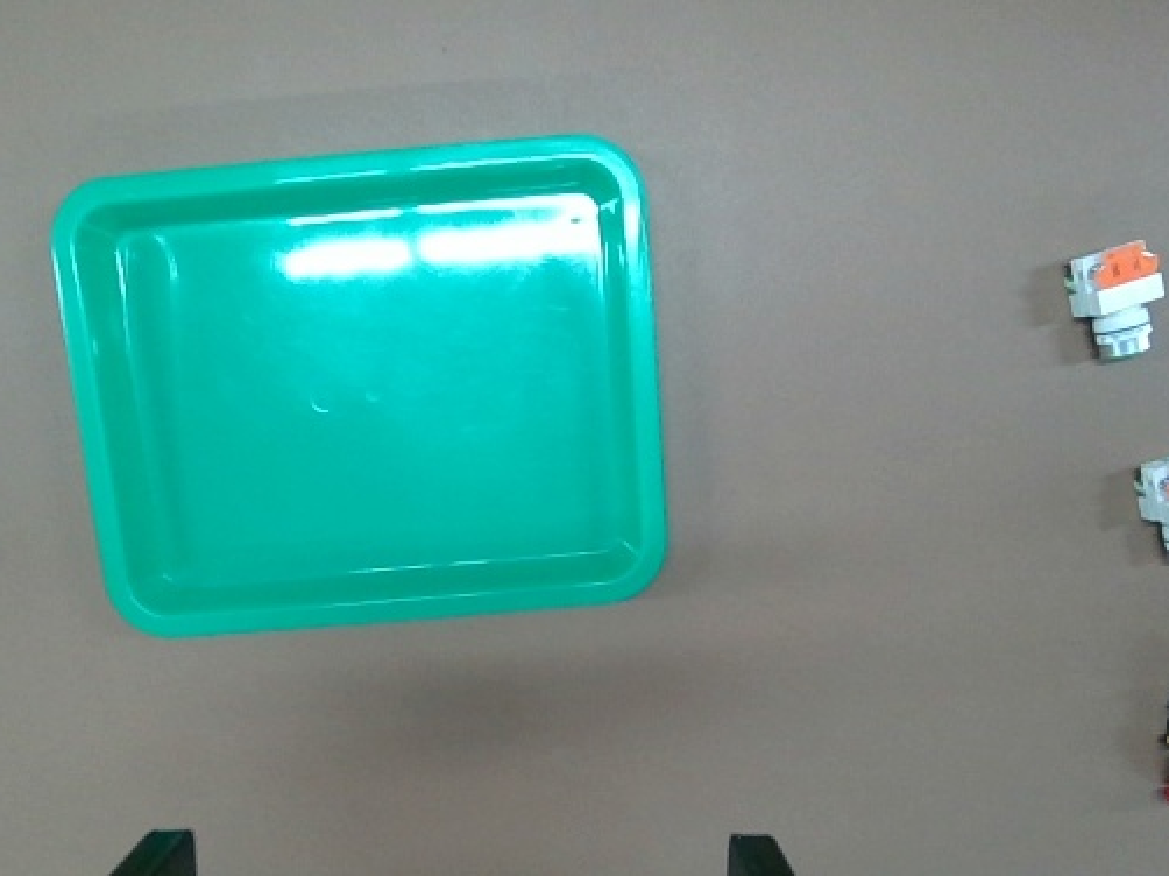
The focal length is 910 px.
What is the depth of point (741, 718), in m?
0.57
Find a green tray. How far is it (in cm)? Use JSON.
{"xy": [366, 385], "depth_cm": 53.7}
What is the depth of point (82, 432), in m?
0.52
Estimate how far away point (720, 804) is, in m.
0.58
